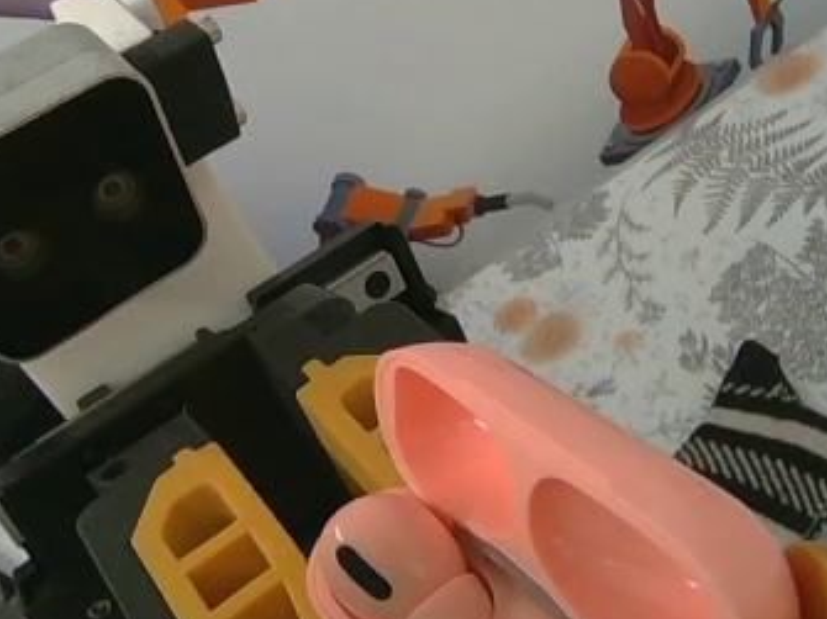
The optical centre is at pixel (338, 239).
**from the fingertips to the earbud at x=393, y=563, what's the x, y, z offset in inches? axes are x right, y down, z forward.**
0.2, 0.1, 0.6

